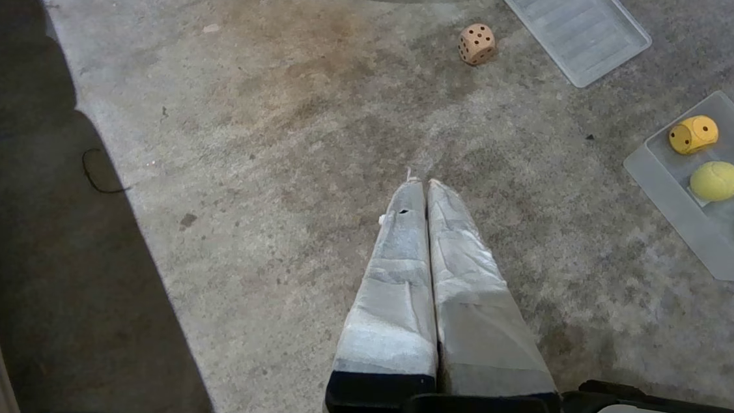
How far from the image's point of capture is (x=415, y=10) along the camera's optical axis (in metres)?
0.786

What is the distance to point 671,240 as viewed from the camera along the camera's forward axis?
2.219 feet

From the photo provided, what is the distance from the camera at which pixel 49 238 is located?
2.147ft

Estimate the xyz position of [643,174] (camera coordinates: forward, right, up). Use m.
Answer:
(0.687, 0.468, 0.054)

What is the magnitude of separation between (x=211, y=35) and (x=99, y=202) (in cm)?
33.9

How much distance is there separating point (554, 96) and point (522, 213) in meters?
0.233

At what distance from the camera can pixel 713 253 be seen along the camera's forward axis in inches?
25.61

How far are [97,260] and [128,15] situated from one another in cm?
43.7

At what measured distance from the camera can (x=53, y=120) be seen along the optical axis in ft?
2.324

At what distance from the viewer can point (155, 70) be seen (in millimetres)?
738

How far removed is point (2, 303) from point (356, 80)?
634mm

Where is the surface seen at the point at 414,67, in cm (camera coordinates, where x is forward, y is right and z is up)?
(75.3, 8.7, 24.6)

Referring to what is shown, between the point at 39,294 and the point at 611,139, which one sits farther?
the point at 611,139

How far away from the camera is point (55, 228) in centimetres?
65.9

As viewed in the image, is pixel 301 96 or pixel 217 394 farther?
pixel 301 96

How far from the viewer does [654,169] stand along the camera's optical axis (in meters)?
0.668

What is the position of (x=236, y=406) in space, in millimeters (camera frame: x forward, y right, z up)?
(597, -184, -284)

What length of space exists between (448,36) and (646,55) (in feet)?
1.244

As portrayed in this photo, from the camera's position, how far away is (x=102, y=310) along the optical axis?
24.71 inches

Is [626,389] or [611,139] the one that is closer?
[626,389]

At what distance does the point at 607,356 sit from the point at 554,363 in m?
0.087
